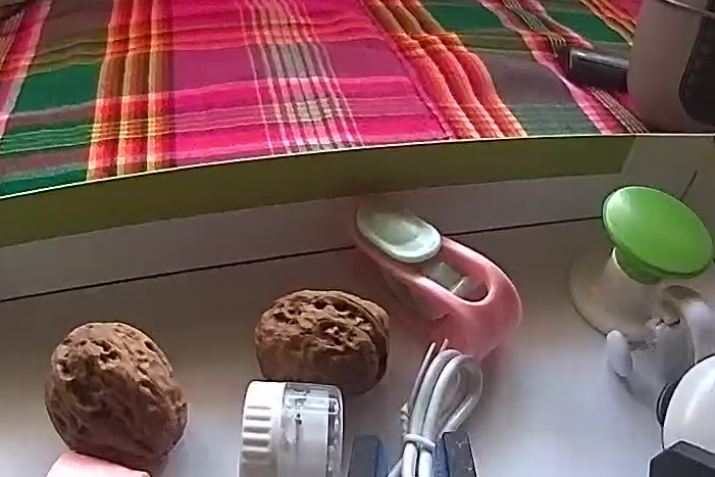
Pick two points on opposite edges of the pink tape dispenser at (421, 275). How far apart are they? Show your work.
True span ≈ 4.6 cm
Endpoints: (355, 235), (514, 332)
Span in the image = √((514 − 355)² + (332 − 235)²) = 186 px
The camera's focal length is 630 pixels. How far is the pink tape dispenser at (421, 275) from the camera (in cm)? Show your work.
Distance from the camera = focal length × true span ÷ span in the image = 630 × 4.6 ÷ 186 = 15.6 cm
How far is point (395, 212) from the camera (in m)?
0.159
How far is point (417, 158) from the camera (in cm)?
16.1
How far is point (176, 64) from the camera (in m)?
0.233
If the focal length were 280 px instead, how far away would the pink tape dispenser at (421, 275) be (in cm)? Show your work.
Distance from the camera = focal length × true span ÷ span in the image = 280 × 4.6 ÷ 186 = 6.9 cm
